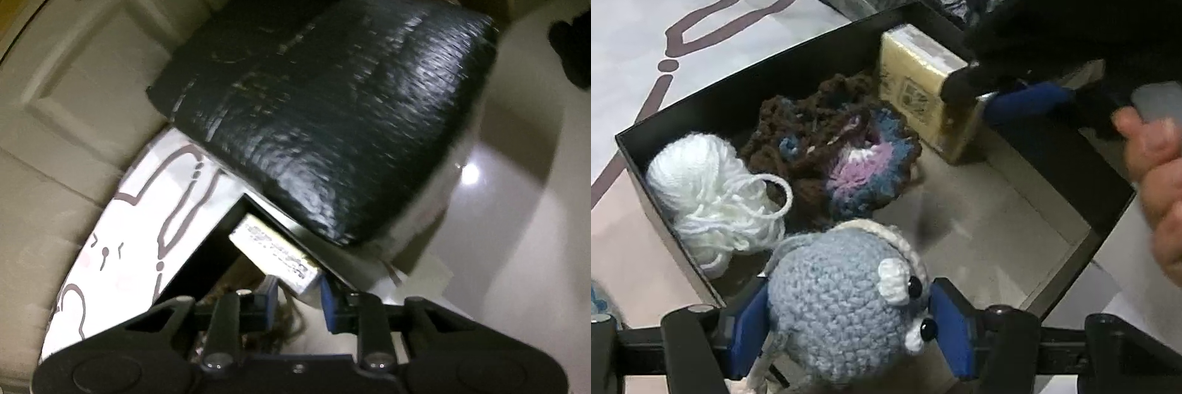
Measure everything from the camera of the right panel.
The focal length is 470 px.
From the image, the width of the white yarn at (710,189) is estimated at 4.6 centimeters.
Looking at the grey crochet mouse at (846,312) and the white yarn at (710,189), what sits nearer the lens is the grey crochet mouse.
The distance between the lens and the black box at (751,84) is 23.0 centimeters.
